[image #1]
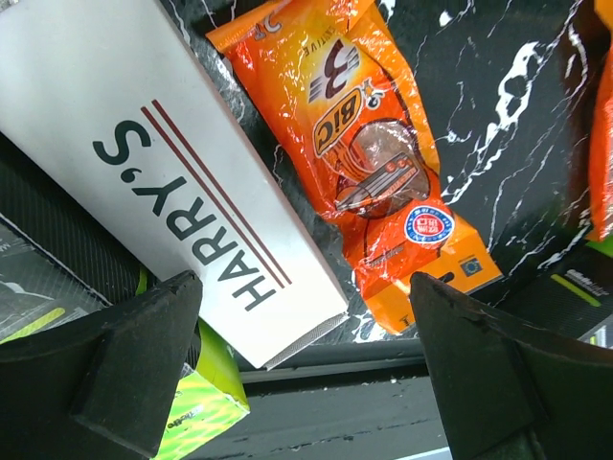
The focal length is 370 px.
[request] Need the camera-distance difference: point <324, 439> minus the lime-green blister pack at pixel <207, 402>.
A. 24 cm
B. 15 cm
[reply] B
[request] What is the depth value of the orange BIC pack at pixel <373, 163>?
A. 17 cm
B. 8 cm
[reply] A
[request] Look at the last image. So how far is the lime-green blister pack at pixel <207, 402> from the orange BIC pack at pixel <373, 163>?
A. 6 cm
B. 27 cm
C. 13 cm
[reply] C
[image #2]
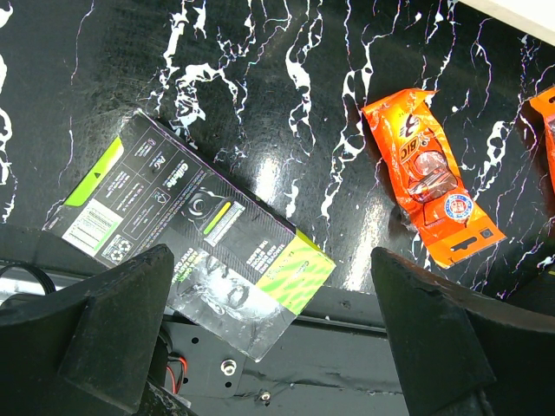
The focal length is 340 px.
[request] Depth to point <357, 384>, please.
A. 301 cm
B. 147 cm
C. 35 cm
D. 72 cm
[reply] C
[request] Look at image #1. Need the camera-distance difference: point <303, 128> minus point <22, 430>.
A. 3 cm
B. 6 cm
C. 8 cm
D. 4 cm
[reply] C
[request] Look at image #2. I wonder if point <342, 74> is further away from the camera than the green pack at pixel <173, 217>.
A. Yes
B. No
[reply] A
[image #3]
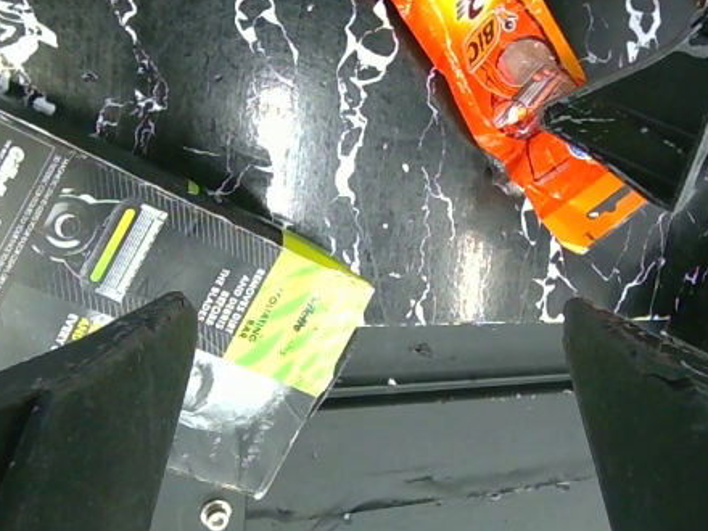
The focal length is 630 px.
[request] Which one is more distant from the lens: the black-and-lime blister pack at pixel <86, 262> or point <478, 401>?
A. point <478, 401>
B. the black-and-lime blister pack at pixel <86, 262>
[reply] A
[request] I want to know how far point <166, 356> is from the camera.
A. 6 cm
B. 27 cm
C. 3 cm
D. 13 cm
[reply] D
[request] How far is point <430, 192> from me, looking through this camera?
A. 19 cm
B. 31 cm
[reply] B
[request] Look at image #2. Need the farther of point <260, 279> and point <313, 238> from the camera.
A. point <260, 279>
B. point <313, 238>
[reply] B
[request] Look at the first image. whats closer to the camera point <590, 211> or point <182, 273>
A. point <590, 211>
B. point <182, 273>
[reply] B
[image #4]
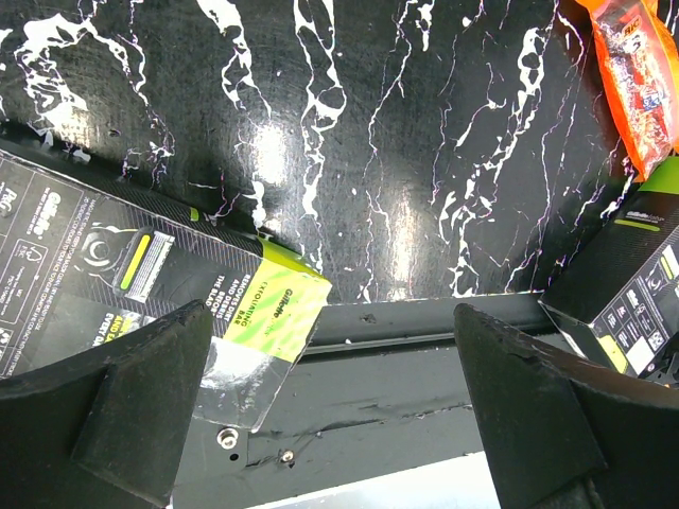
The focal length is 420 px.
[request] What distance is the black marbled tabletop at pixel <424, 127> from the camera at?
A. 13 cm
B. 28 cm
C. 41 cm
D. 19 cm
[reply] B
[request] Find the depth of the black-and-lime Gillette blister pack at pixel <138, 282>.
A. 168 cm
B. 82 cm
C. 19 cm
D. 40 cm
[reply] C
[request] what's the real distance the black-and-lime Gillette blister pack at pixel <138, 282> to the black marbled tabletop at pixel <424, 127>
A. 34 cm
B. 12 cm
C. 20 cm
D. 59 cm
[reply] C
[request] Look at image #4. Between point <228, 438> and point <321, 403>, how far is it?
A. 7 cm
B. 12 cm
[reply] A
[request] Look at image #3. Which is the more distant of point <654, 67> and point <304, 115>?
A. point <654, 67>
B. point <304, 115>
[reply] B
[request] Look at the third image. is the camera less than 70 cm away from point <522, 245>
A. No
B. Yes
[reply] B
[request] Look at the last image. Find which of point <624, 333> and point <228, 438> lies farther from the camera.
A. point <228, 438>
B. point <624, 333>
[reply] B
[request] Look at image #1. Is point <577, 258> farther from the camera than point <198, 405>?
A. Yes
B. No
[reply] A
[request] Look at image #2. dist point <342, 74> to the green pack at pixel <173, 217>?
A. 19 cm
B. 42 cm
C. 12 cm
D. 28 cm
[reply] A
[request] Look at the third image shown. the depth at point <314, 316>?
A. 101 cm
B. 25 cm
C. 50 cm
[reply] B
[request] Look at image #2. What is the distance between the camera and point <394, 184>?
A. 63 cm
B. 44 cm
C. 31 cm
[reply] C
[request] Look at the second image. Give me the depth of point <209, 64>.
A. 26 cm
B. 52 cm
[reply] A
